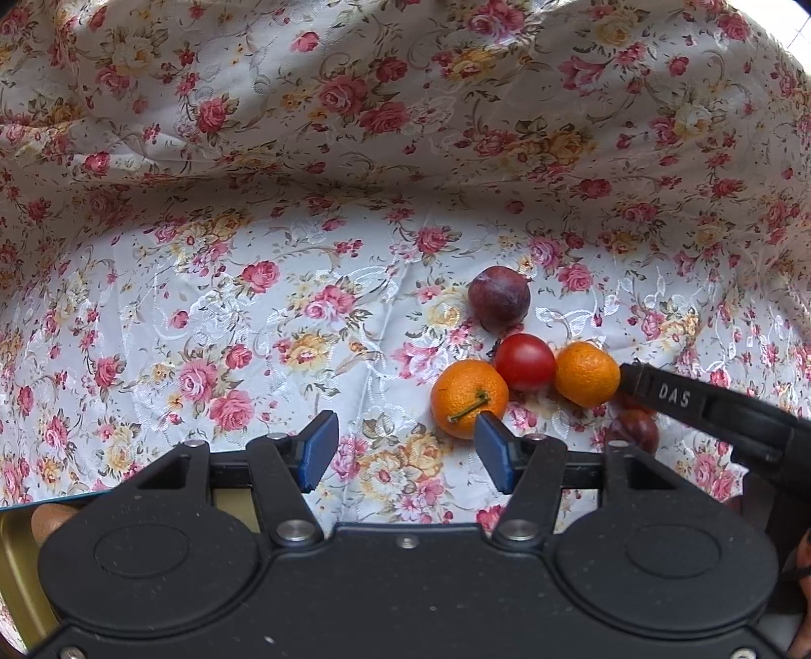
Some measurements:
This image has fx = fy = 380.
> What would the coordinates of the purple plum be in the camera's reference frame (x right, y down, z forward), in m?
[0.053, -0.018, 0.217]
